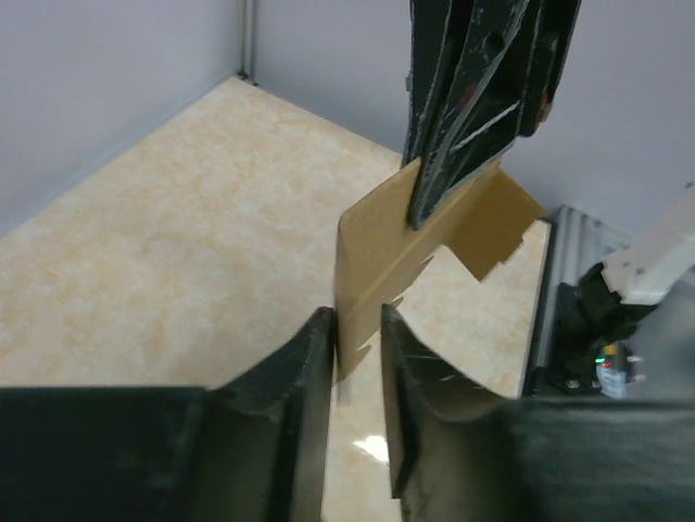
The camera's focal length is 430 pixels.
Estimate the distance between the camera and the thin cardboard at 481,222. 32.2 centimeters.
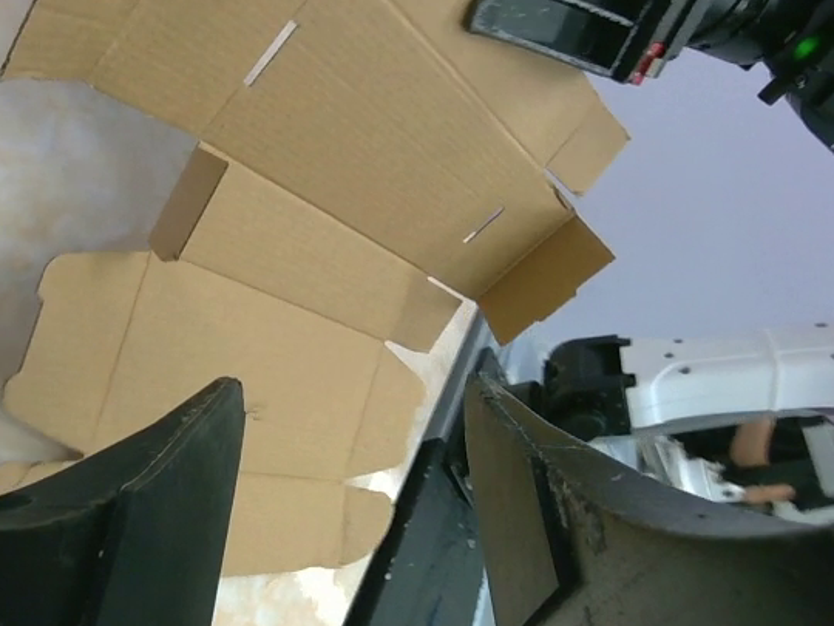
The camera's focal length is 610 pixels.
Estimate the distance between the camera and the box at 386,149. 28.6 centimeters.
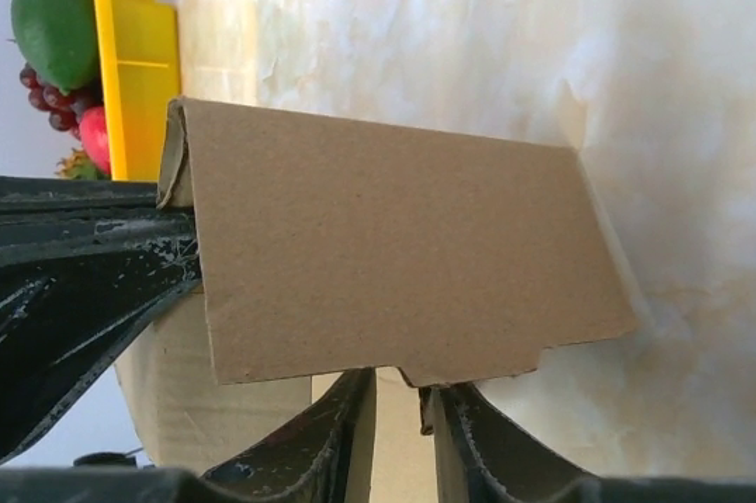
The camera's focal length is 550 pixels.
Estimate the distance between the camera and the thin cardboard at 441,257. 10.3 centimeters.
